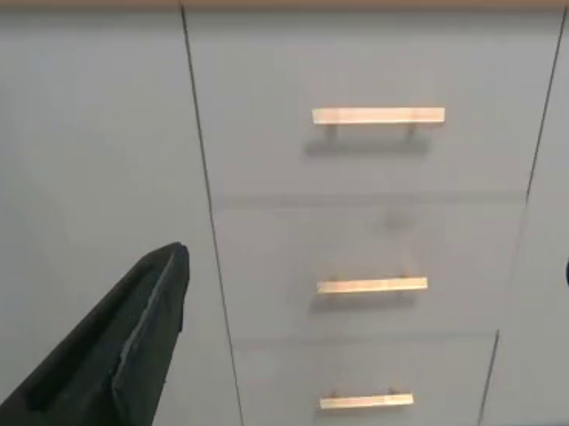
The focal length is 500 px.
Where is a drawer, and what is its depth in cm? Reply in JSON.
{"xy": [283, 63], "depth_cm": 53.8}
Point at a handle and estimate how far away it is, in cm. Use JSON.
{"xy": [328, 117], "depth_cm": 56.6}
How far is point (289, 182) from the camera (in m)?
0.610
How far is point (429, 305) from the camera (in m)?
0.731
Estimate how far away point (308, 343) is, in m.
0.752
